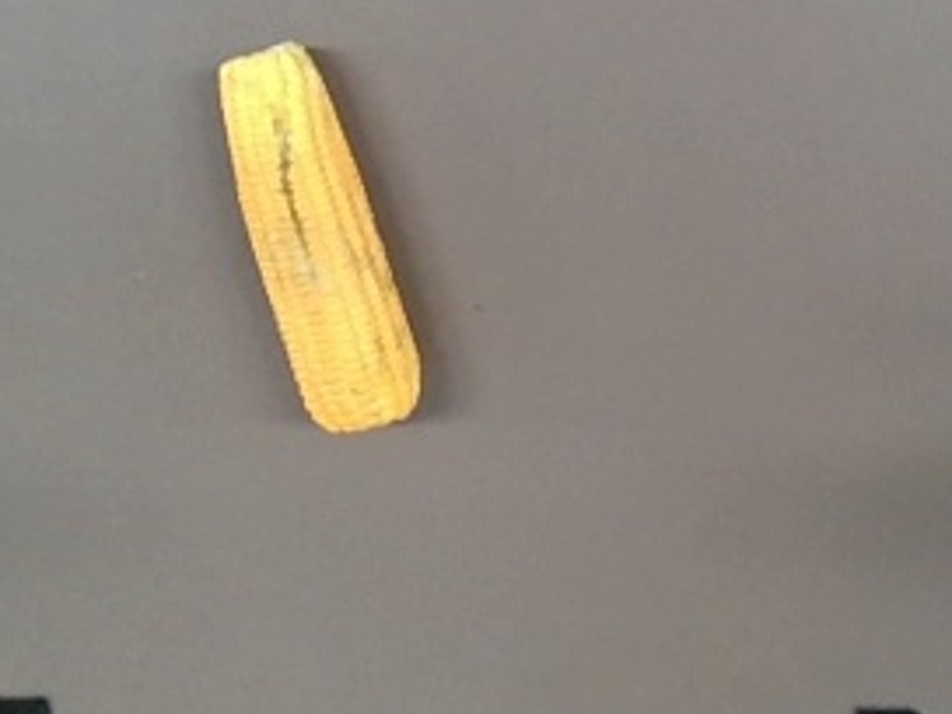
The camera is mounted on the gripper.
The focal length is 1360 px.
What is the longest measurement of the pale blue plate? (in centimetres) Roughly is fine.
not in frame
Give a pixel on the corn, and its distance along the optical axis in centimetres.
(320, 239), 51 centimetres
